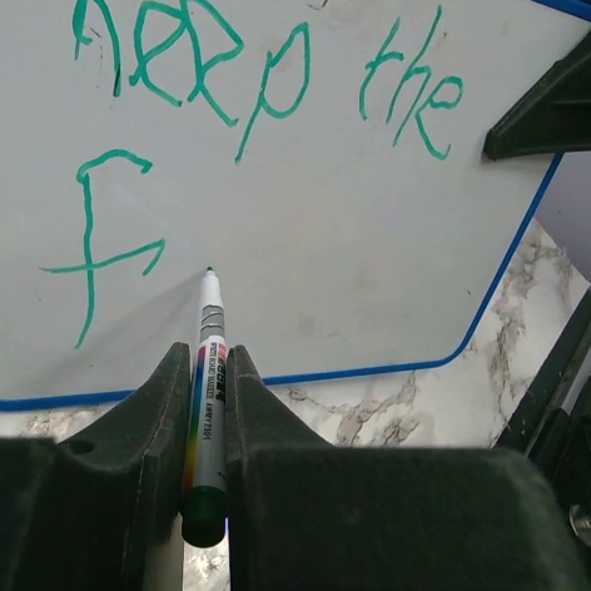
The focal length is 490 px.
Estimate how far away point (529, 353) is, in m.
0.453
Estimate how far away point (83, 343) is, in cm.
21.7
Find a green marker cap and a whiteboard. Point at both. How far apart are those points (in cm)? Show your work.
Green marker cap: pixel (205, 502), depth: about 8.9 cm
Whiteboard: pixel (283, 139), depth: about 20.2 cm
Gap in the image plane: about 10.6 cm
Depth gap = 20.2 - 8.9 = 11.3 cm
Distance = sqrt(gap in the image plane^2 + depth gap^2) = sqrt(10.6^2 + 11.3^2) = 15.5 cm
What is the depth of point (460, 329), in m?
0.317
